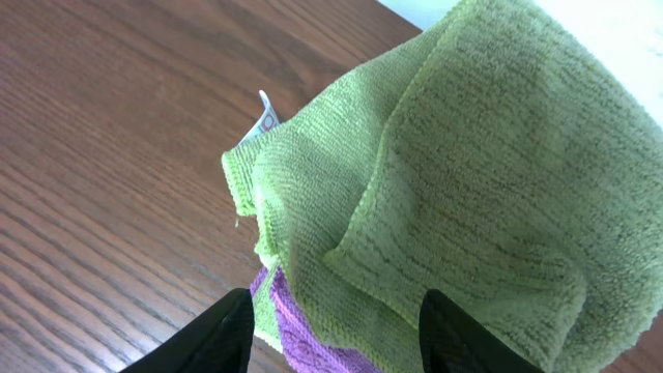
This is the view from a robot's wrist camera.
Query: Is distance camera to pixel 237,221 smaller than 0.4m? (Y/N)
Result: Y
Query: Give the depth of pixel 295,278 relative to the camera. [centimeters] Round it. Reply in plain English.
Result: Measured from the camera, pixel 295,278 is 12cm away.
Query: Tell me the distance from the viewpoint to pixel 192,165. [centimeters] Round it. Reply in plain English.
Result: In camera coordinates, pixel 192,165 has a depth of 24cm.
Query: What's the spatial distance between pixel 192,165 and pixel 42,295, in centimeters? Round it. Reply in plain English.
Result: Taking depth into account, pixel 192,165 and pixel 42,295 are 12cm apart.
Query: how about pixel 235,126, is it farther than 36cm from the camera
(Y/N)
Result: N
